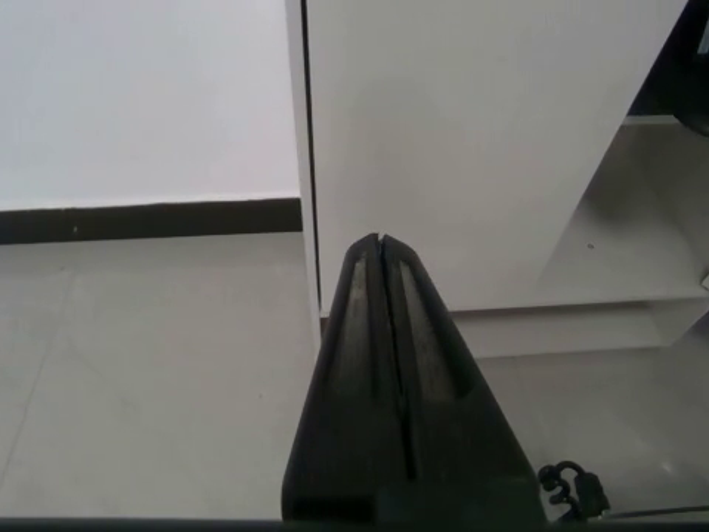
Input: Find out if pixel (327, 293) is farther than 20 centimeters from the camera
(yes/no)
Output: yes
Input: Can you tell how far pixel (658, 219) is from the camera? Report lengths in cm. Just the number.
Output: 55.6
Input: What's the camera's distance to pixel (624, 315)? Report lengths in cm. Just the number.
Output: 60.2
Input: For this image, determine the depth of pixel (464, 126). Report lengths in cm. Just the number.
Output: 31.9
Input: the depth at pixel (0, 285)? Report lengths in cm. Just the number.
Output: 60.5
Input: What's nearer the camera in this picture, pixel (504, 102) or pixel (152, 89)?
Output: pixel (504, 102)
